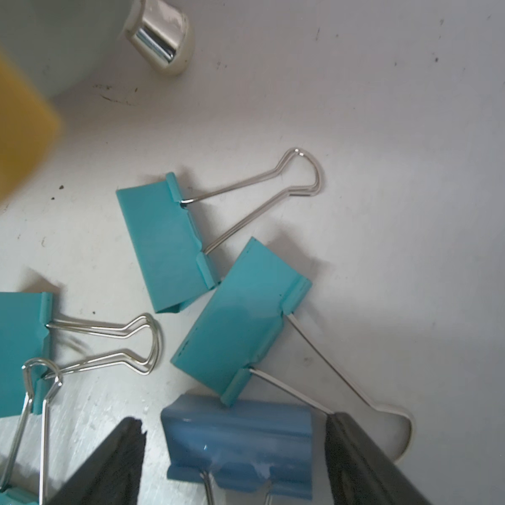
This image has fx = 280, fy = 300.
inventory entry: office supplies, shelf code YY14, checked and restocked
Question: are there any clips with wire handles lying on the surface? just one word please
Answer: yes

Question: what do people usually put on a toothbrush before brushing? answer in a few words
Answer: a bit of toothpaste

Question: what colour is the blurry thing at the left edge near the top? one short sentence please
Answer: the blurry thing there is yellow-orange.

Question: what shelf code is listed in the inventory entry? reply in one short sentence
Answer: the shelf code is YY14.

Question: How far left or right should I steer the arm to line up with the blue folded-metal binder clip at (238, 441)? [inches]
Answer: About 0.1in to the right.

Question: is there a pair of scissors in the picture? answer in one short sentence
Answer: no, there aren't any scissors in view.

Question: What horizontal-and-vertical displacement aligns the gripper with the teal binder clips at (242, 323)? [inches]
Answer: 0.2in to the right and 1.1in up.

